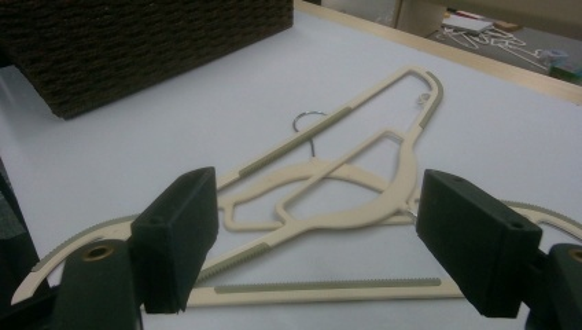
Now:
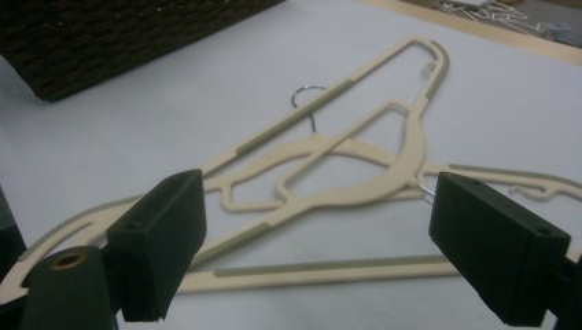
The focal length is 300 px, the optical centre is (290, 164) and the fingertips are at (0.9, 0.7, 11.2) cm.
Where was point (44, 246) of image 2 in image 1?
[55, 258]
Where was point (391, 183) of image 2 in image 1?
[384, 208]
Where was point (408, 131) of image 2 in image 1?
[401, 158]
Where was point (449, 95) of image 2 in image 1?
[442, 125]
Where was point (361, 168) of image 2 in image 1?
[356, 193]
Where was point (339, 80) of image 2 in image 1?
[339, 107]
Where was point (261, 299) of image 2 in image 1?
[258, 316]
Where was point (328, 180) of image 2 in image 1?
[325, 204]
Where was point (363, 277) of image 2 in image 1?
[354, 297]
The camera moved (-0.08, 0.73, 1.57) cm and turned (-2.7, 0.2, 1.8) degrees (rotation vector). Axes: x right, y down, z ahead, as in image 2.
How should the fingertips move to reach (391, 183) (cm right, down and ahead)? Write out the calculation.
In image 1: (384, 208)
Lens distortion: small
With the camera's turn undone = (384, 208) rotated by (2.7, -0.2, -1.8) degrees = (383, 191)
Disparity in x = 383 − 391 = -8 px, too small to triangulate
Depth by eye ≈ 22.9 cm
Right of the camera = (x − centre x) × depth ÷ focal length = (391 − 290) × 22.9 ÷ 300 = 7.7 cm
Down from the camera = (y − centre y) × depth ÷ focal length = (183 − 164) × 22.9 ÷ 300 = 1.5 cm
From the fingertips = (right, down, depth) − fingertips = (7.7, 1.5, 22.9) − (0.9, 0.7, 11.2) = (6.8, 0.8, 11.7) cm
Would closing now pinch that exact spot? no
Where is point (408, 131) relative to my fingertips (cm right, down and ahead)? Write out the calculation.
In image 1: (401, 158)
Lens distortion: small
With the camera's turn undone = (401, 158) rotated by (2.7, -0.2, -1.8) degrees = (400, 140)
Disparity in y = 140 − 131 = 9 px, too small to triangulate
Depth by eye ≈ 26.6 cm
Right of the camera = (x − centre x) × depth ÷ focal length = (408 − 290) × 26.6 ÷ 300 = 10.5 cm
Down from the camera = (y − centre y) × depth ÷ focal length = (131 − 164) × 26.6 ÷ 300 = -2.9 cm
From the fingertips = (right, down, depth) − fingertips = (10.5, -2.9, 26.6) − (0.9, 0.7, 11.2) = (9.6, -3.6, 15.4) cm
Would closing now pinch that exact spot? no
